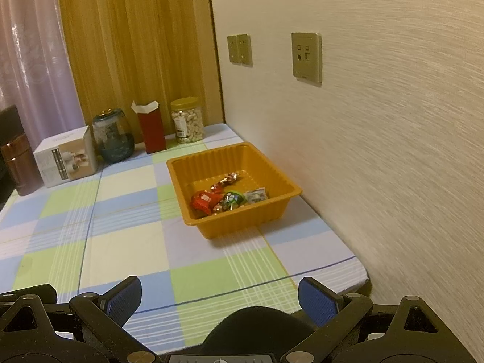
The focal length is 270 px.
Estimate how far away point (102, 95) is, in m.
0.809
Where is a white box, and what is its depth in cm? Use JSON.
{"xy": [66, 156], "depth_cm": 74.0}
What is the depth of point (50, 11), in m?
1.078
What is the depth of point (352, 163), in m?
0.371
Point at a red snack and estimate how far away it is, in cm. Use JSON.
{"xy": [203, 200], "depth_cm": 51.7}
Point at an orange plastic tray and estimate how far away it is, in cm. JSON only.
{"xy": [193, 172], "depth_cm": 65.4}
